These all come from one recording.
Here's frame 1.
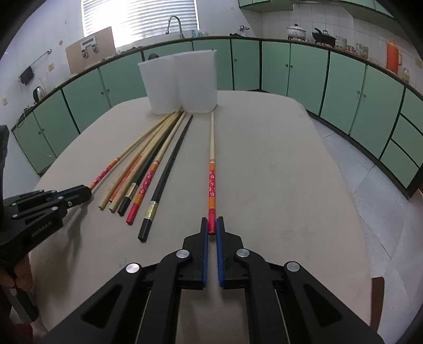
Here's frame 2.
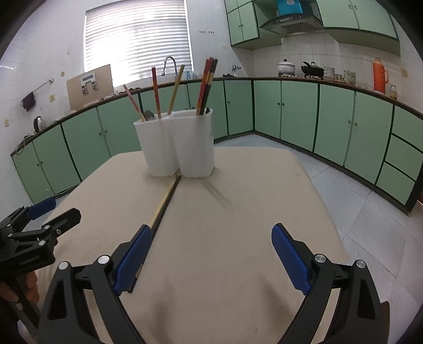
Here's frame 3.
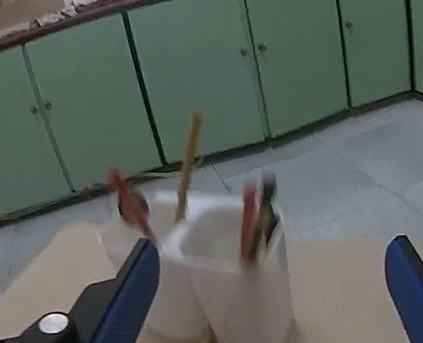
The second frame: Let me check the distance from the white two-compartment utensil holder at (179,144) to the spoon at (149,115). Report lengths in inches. 4.5 inches
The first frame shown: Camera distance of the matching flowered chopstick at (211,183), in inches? 6.3 inches
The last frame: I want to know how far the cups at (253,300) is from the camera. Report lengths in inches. 11.2 inches
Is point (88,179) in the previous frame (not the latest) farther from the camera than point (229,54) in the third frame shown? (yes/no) no
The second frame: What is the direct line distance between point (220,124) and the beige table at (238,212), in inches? 69.6 inches
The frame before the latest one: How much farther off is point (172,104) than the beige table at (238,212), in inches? 1.9 inches
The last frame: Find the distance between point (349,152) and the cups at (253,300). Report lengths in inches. 57.9 inches
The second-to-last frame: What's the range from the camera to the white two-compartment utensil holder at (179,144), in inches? 11.2 inches
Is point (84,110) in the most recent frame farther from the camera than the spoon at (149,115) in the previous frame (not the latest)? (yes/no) yes
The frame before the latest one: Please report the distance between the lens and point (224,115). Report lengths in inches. 71.8 inches
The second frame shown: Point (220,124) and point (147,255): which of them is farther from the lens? point (220,124)
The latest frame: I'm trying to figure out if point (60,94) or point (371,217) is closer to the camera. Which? point (371,217)
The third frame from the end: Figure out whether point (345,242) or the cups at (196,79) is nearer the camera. point (345,242)
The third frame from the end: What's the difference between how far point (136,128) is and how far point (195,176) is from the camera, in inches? 4.3 inches
